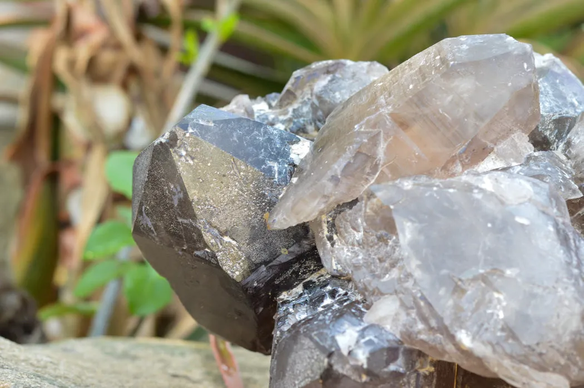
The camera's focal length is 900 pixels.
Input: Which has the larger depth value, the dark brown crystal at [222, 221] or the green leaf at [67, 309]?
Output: The green leaf
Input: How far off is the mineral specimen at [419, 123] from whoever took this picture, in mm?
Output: 186 millimeters
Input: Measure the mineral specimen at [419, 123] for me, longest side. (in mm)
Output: 64 millimeters
